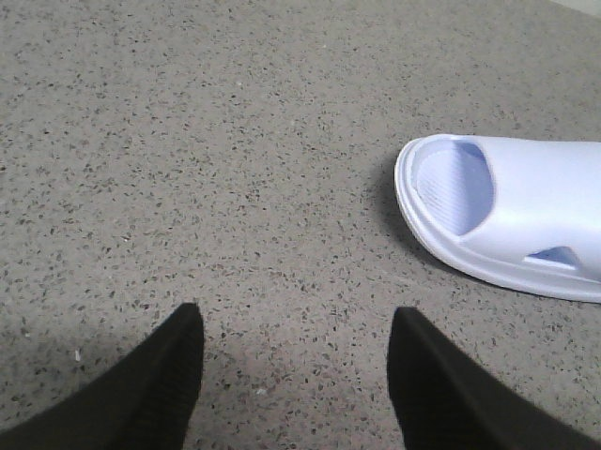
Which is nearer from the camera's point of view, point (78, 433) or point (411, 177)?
point (78, 433)

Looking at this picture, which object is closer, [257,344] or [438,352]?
[438,352]

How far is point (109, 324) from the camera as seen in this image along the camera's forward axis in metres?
0.198

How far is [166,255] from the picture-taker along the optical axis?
0.221 metres

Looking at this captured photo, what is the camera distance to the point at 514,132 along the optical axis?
1.167 ft

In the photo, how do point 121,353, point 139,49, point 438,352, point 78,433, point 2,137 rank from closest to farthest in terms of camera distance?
point 78,433
point 438,352
point 121,353
point 2,137
point 139,49

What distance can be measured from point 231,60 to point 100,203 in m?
0.138

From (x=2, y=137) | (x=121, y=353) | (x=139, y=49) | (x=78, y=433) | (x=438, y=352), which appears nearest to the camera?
(x=78, y=433)

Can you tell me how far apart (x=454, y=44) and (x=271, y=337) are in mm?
310

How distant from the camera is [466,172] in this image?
0.916ft

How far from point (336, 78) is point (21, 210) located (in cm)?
21.5

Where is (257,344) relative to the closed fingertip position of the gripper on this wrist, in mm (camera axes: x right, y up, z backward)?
(-19, -30, -95)

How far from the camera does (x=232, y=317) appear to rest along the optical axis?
214mm

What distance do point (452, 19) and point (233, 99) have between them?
0.807 ft

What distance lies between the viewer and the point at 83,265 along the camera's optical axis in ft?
0.682

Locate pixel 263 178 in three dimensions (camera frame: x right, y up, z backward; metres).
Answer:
(-0.021, 0.016, -0.264)

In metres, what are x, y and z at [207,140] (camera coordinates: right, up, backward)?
(-0.054, 0.038, -0.267)

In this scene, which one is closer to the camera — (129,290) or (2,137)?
(129,290)

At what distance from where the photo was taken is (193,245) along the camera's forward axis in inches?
9.00

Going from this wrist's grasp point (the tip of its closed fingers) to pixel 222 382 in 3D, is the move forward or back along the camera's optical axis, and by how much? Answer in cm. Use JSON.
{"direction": "forward", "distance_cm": 8.2}

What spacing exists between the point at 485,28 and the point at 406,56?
11.5 centimetres

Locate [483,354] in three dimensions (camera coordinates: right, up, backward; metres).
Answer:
(0.094, -0.077, -0.241)

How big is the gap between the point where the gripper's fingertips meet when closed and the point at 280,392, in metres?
0.099

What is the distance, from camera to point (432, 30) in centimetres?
40.4

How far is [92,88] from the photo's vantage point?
264 millimetres

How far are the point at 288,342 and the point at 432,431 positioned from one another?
0.440 feet

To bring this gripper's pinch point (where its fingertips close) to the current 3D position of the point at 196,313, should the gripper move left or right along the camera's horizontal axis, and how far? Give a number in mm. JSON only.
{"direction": "left", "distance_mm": 23}
